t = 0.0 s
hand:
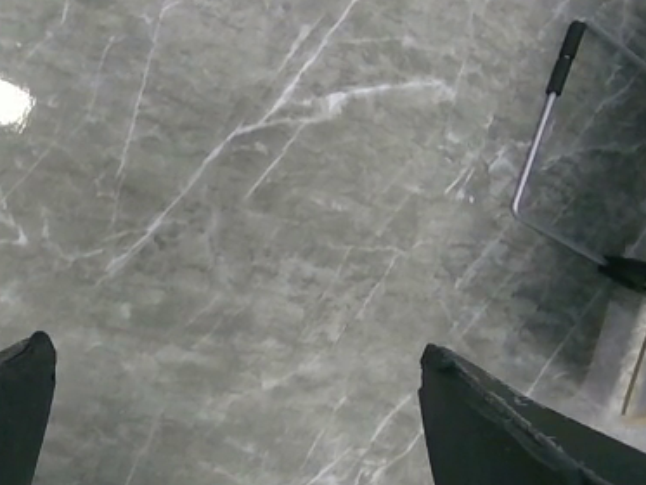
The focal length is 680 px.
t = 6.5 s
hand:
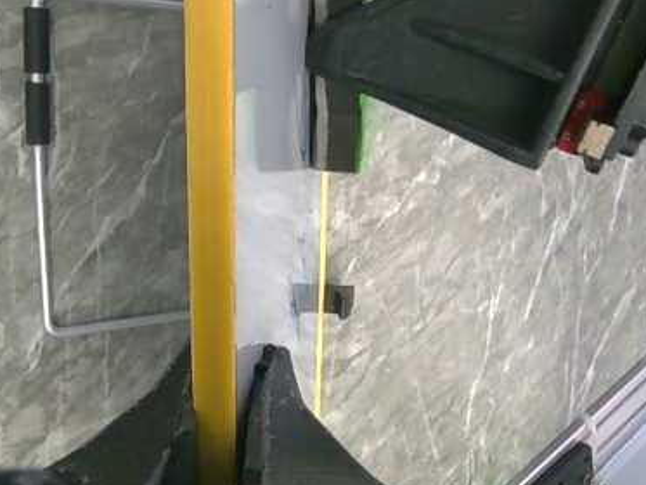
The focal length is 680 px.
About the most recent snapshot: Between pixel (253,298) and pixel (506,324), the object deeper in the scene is pixel (506,324).
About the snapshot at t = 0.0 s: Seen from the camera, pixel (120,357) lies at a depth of 35.1 centimetres.
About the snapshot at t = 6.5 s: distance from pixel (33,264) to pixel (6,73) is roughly 8.3 centimetres
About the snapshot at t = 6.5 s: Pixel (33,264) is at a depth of 29.4 centimetres.
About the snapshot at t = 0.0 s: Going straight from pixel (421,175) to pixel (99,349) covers 22.7 centimetres.
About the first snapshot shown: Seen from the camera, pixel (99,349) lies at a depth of 34.6 centimetres.
